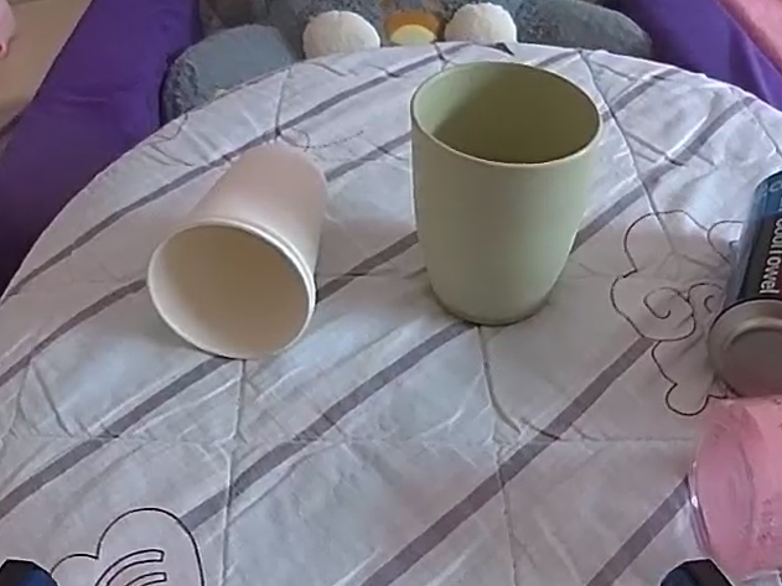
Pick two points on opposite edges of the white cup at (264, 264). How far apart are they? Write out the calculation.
True size ≈ 6.7 cm
Opposite edges: (195, 204), (315, 309)
Apparent size = √((315 − 195)² + (309 − 204)²) = 159 px
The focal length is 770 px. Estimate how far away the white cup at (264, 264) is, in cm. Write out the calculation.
Distance = focal length × true size / apparent size = 770 × 6.7 / 159 = 32.4 cm
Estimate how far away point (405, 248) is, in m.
0.391
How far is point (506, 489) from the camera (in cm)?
29.8
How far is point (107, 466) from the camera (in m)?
0.312
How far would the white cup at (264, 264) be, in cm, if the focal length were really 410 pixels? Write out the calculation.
Distance = focal length × true size / apparent size = 410 × 6.7 / 159 = 17.3 cm
